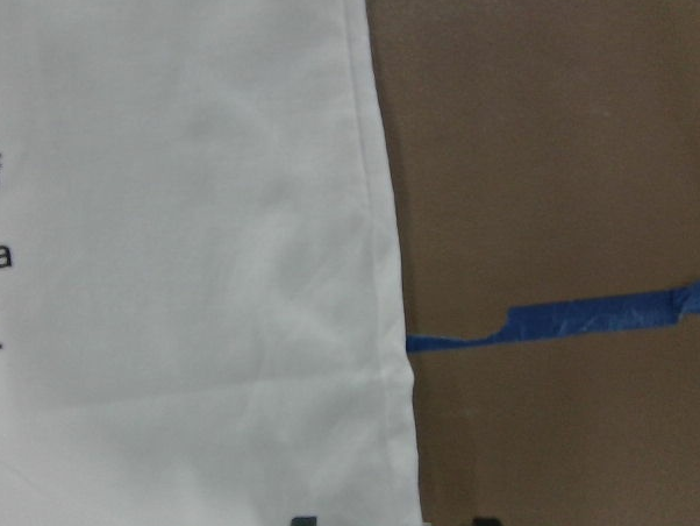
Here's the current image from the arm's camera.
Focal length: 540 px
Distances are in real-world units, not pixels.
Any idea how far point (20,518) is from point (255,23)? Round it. about 6 inches
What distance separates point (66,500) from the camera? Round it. about 6 inches
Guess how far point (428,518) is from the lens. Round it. about 6 inches
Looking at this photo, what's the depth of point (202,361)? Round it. about 6 inches
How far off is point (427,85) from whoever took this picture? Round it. about 6 inches
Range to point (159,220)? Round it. about 6 inches
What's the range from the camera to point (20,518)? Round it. about 6 inches
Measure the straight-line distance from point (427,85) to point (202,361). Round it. about 4 inches
